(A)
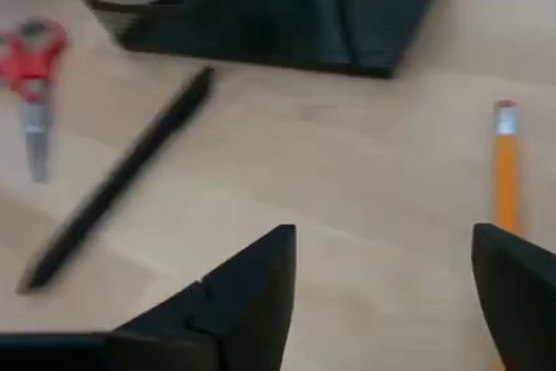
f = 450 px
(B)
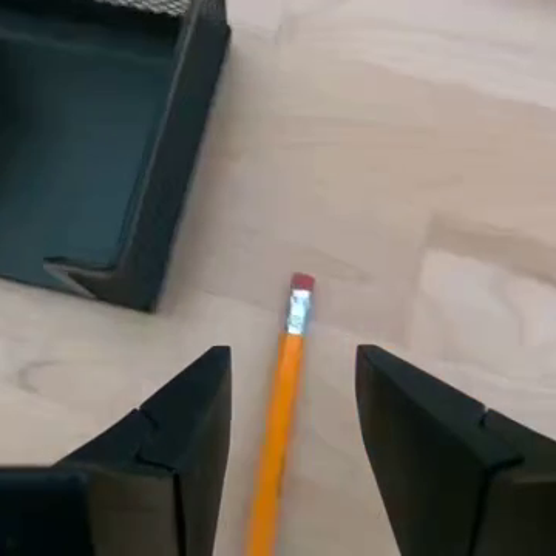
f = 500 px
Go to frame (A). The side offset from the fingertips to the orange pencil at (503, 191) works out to 5 cm to the right.
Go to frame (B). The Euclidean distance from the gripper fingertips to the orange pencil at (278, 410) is 5 cm.
